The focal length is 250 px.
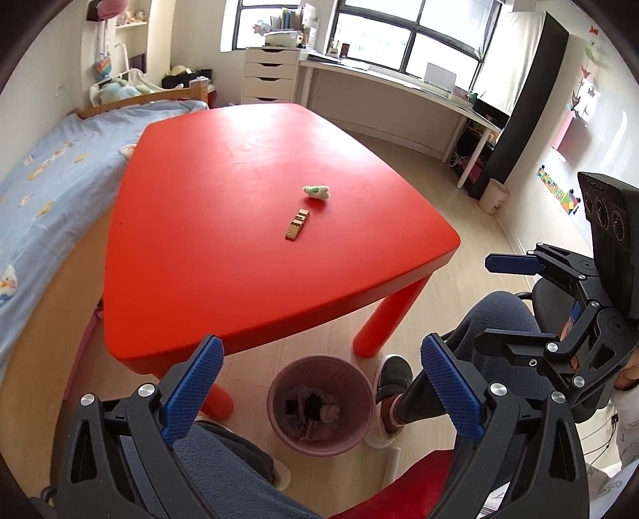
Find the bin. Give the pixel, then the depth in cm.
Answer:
(320, 399), 57.1 cm

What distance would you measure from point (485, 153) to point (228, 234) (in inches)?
75.20

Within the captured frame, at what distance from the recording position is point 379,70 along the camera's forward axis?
4.755ft

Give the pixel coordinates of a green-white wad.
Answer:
(316, 192)

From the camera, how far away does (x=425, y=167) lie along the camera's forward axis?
1.718 metres

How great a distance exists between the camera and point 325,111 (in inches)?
69.57

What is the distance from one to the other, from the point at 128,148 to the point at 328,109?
172.4 centimetres

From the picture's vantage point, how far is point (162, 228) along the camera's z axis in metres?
0.268

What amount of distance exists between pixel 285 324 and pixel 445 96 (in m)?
2.209

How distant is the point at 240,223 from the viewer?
29.5cm

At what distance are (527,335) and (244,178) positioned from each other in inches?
15.78

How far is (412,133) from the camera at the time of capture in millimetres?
1805

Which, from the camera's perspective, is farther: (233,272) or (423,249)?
(423,249)

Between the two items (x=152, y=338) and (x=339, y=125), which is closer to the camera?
(x=152, y=338)

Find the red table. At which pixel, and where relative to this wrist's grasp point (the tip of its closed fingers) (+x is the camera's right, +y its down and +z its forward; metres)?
[224,224], offset (-0.124, -0.094, 0.159)

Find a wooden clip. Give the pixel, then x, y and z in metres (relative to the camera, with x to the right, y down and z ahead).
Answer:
[296, 224], at (-0.032, -0.057, 0.300)

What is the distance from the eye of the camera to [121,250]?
0.762 feet

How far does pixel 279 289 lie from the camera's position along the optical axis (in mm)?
245

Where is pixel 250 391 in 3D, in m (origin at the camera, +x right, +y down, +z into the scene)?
(-0.192, 0.320, 0.580)

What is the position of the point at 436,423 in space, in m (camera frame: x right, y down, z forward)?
(0.345, 0.465, 0.586)

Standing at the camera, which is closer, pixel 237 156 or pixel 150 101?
pixel 237 156
